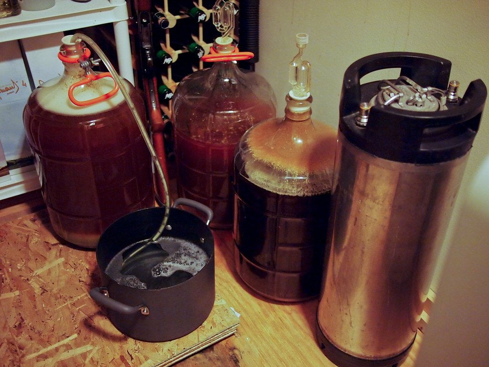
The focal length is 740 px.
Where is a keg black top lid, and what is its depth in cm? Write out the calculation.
Position in the image: (409, 109)
Edge pixels: (341, 99), (479, 120)
Size in the image = √((479 − 341)² + (120 − 99)²) = 140 px
Real size ≈ 22.4 cm
Depth = focal length × real size / size in the image = 740 × 22.4 / 140 = 118.4 cm
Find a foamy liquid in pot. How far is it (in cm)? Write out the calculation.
Position in the image: (165, 268)
Edge pixels: (108, 275), (207, 256)
Size in the image = √((207 − 108)² + (275 − 256)²) = 101 px
Real size ≈ 21.1 cm
Depth = focal length × real size / size in the image = 740 × 21.1 / 101 = 154.6 cm
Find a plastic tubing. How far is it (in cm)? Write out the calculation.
Position in the image: (142, 131)
Edge pixels: (81, 33), (165, 225)
Size in the image = √((165 − 81)² + (225 − 33)²) = 210 px
Real size ≈ 41.6 cm
Depth = focal length × real size / size in the image = 740 × 41.6 / 210 = 146.6 cm
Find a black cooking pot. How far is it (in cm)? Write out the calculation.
Position in the image: (161, 301)
Edge pixels: (149, 341), (177, 199)
Size in the image = √((177 − 149)² + (341 − 199)²) = 145 px
Real size ≈ 28.2 cm
Depth = focal length × real size / size in the image = 740 × 28.2 / 145 = 143.9 cm
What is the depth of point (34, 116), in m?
1.550
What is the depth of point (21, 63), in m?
1.634
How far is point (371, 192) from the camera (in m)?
1.225
